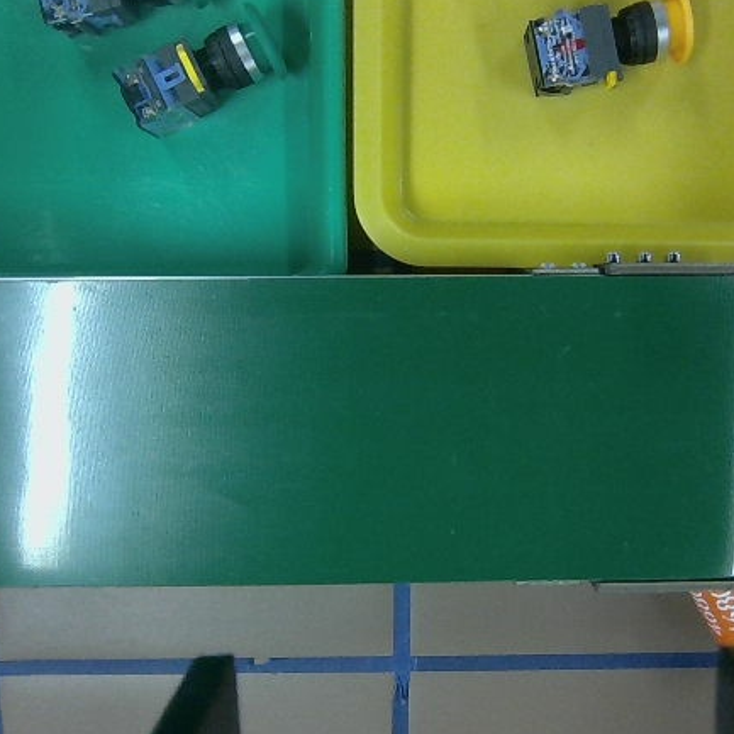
- How far in front of the end effector tip, along its axis, is the green tray at pixel 12,165? Answer in millimetres. Digits only.
= 274
- Give the end-effector-frame move to the yellow tray at pixel 733,156, all three parts. Answer in millimetres. Digits only. Count right and up and forward as positive.
= 159, 150, 283
- From the hand camera, give the green tray at pixel 12,165's vertical offset from the gripper centerline. Answer in millimetres. Digits only. Use signs: + is up.
= 145
- How far left or right of the fingertips is the green tray at pixel 12,165? Answer in millimetres. Digits only. Use signs: + is right.
= -225
